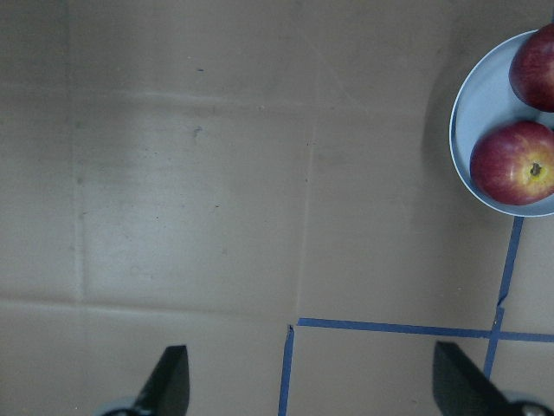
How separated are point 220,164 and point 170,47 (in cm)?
12.6

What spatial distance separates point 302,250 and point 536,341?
0.972 ft

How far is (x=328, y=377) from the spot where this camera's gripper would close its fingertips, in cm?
35.2

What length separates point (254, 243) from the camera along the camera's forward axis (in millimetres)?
444

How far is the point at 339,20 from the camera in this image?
15.56 inches

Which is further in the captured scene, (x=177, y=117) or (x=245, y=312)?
(x=245, y=312)

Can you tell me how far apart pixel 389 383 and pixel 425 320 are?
0.296 ft

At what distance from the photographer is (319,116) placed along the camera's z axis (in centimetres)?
41.5

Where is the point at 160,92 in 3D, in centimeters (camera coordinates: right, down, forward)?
(-12.0, -12.0, 41.1)

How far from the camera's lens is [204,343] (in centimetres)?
47.0

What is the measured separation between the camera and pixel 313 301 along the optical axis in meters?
0.458

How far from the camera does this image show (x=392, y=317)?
0.462 meters

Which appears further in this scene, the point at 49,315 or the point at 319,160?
the point at 49,315

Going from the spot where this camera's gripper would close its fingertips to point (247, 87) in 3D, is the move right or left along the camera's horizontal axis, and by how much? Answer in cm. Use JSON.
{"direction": "left", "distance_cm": 4.4}

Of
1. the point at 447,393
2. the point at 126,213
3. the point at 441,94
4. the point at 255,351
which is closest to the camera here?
the point at 447,393

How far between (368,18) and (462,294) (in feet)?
1.030

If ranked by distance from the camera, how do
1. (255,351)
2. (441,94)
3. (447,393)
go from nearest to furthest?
(447,393) < (441,94) < (255,351)

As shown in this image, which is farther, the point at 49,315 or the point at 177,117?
the point at 49,315

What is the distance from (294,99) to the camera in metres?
0.411

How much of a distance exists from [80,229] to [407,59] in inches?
15.29

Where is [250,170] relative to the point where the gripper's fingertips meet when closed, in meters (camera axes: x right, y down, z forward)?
(-0.041, -0.099, 0.266)

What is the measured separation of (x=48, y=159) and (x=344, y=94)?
1.048 ft

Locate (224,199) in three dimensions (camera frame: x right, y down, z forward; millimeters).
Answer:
(-58, -10, 434)

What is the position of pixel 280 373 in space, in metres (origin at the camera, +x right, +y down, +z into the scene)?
(0.003, 0.196, 0.478)

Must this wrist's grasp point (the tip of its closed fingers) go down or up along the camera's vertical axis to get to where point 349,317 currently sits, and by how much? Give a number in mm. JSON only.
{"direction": "down", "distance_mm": 67}

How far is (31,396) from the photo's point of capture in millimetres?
487

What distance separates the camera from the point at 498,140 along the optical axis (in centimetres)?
36.7
